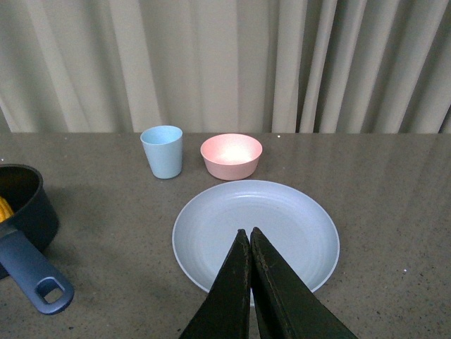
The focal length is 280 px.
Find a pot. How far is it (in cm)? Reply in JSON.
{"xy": [25, 185], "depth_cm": 45.3}
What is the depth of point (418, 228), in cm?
42.8
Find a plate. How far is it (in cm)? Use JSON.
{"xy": [293, 222], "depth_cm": 43.4}
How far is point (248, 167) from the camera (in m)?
0.52
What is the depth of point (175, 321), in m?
0.31
